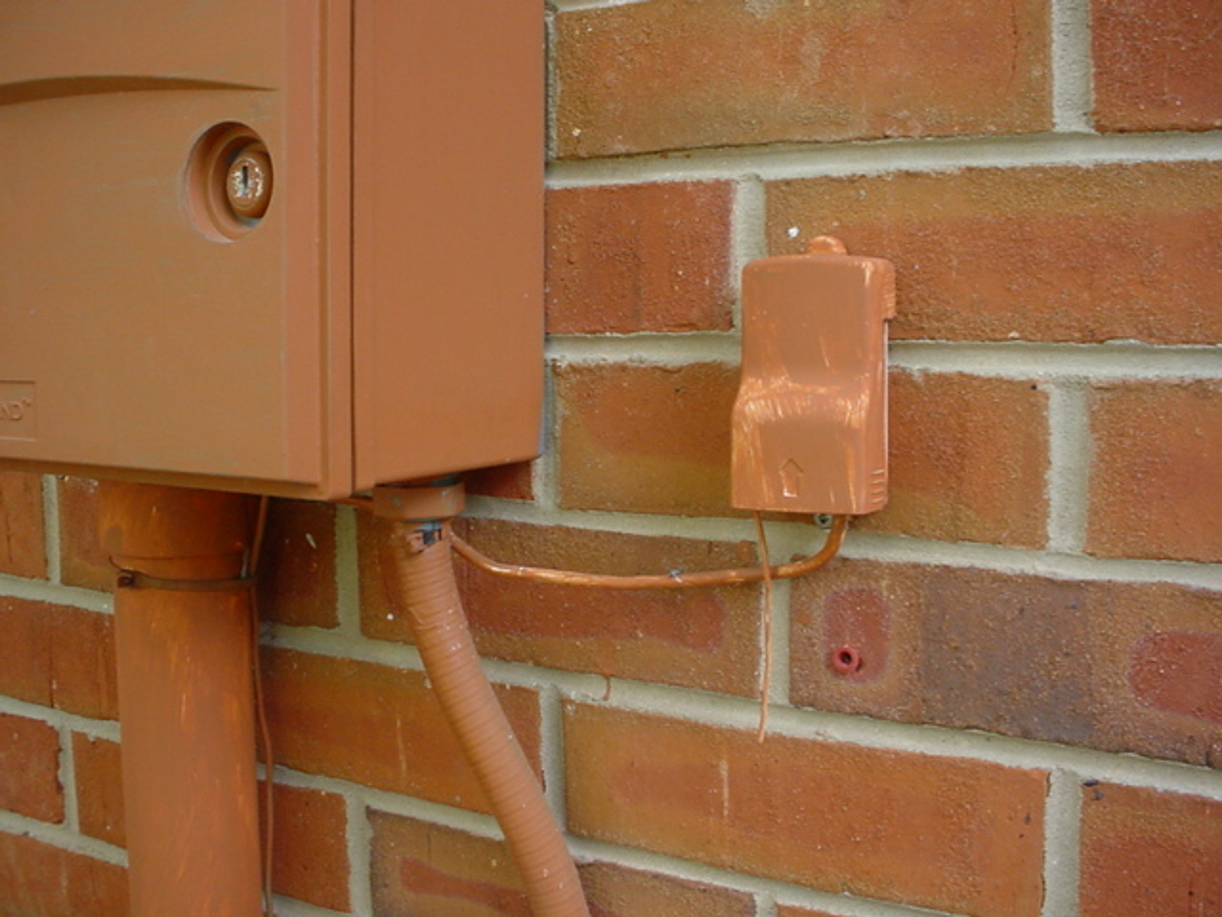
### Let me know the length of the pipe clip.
About 6.3 cm, I think.

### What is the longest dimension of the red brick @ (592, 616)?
About 18.0 cm, I think.

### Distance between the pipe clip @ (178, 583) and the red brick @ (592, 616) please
About 19.3 cm, straight-line.

